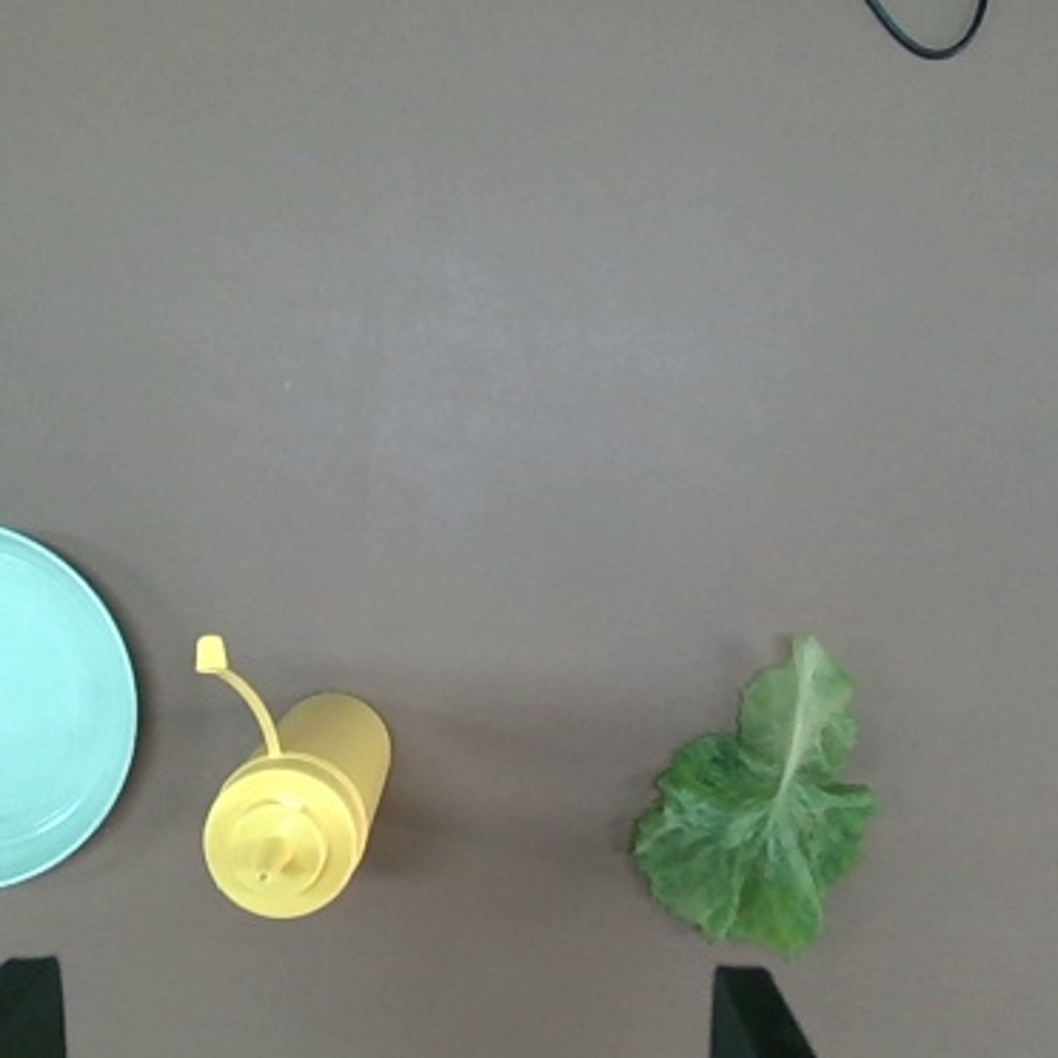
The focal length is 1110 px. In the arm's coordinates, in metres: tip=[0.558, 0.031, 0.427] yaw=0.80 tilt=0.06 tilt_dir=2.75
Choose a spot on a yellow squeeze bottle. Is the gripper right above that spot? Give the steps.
Yellow squeeze bottle: pixel (289, 817)
Spot straight below the gripper: (462, 656)
Offset right in the picture: about -0.064 m
Offset up in the picture: about -0.042 m
Picture right, in the arm's axes = (cos(yaw), sin(yaw)) = (cos(0.80), sin(0.80)) = (0.697, 0.717)
Picture up, in the arm's axes = (-sin(yaw), cos(yaw)) = (-0.717, 0.697)
Move = offset right * picture right + offset up * picture up = -0.064 * (0.697, 0.717) + (-0.042) * (-0.717, 0.697) = (-0.014, -0.075) m
Goal = tip + move = (0.558, 0.031) + (-0.014, -0.075) = (0.544, -0.044) m
Length of the move = sqrt((-0.014)^2 + (-0.075)^2) = 0.076 m
Lined up (within 0.02 m)? 0.076 >= 0.02, so no
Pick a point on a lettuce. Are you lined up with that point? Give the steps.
Lettuce: pixel (754, 828)
Spot straight below the gripper: (462, 656)
Offset right in the picture: about 0.152 m
Offset up in the picture: about -0.091 m
Picture right, in the arm's axes = (cos(yaw), sin(yaw)) = (cos(0.80), sin(0.80)) = (0.697, 0.717)
Picture up, in the arm's axes = (-sin(yaw), cos(yaw)) = (-0.717, 0.697)
Move = offset right * picture right + offset up * picture up = 0.152 * (0.697, 0.717) + (-0.091) * (-0.717, 0.697) = (0.171, 0.046) m
Goal = tip + move = (0.558, 0.031) + (0.171, 0.046) = (0.729, 0.077) m
Length of the move = sqrt(0.171^2 + 0.046^2) = 0.177 m
Lined up (within 0.02 m)? 0.177 >= 0.02, so no
